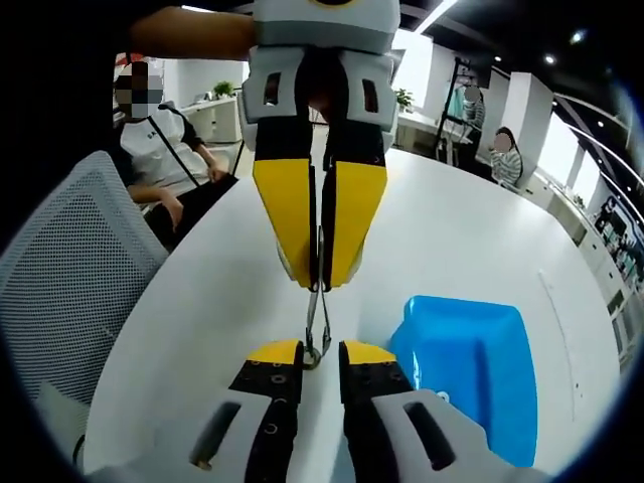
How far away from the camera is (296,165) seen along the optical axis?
74 mm

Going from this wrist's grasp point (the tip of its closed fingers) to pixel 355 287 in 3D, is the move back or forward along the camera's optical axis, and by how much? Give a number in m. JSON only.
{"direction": "forward", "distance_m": 0.074}

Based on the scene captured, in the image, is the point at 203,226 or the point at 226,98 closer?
the point at 203,226

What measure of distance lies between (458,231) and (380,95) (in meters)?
0.288

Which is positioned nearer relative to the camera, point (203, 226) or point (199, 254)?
point (199, 254)

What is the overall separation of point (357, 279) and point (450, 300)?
3.78 inches

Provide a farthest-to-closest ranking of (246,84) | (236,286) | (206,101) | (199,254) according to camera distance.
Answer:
(206,101)
(199,254)
(236,286)
(246,84)

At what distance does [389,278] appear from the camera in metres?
0.211

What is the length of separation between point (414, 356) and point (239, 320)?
0.135 m

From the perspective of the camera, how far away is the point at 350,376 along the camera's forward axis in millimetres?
71

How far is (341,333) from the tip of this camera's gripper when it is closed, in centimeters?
4.0

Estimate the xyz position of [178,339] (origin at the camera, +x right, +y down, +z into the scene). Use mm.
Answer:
(-122, 79, 136)

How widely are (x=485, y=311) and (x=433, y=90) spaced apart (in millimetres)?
4340

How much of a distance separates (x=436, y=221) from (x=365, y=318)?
216mm

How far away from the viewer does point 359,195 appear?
0.078 m

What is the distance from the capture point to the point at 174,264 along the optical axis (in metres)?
0.193

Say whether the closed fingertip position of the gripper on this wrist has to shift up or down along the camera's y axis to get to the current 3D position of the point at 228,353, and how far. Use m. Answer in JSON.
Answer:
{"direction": "down", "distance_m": 0.022}

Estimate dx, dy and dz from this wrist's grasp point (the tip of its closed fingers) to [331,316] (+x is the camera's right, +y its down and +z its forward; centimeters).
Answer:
(0.3, -0.2, 4.9)

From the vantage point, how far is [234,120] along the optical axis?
2.533 meters

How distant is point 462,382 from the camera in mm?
125

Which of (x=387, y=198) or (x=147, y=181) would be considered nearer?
(x=387, y=198)

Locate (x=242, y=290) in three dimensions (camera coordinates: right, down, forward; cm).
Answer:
(-7.5, 4.1, 18.3)

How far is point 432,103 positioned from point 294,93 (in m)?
4.320

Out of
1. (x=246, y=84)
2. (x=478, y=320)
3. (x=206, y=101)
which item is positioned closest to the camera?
(x=246, y=84)

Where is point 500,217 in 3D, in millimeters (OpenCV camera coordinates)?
(409, -65, 362)

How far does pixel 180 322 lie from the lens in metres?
0.148

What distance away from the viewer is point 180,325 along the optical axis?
146 millimetres
